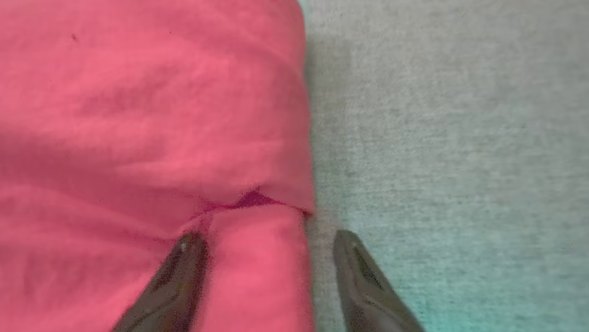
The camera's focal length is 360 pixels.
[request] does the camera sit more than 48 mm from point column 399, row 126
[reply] yes
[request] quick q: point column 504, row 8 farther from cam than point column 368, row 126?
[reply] yes
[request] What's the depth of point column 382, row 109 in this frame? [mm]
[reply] ~120 mm
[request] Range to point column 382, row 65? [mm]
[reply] ~131 mm
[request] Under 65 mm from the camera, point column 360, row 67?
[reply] no
